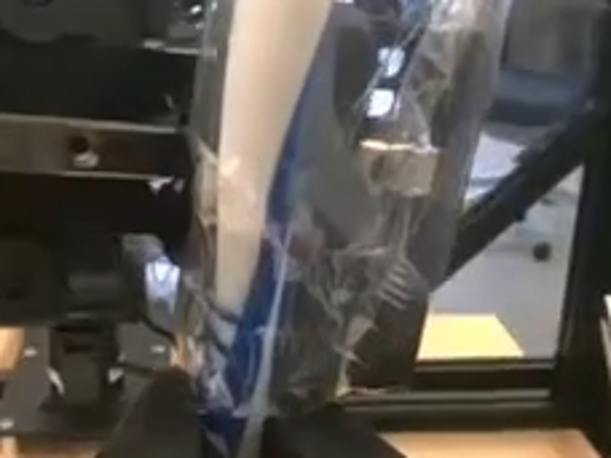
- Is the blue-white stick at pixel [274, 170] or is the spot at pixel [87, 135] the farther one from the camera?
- The spot at pixel [87, 135].
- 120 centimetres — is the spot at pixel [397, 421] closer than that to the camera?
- Yes.
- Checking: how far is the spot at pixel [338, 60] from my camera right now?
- Roughly 9.1 centimetres.
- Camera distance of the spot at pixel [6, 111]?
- Roughly 15.1 centimetres.
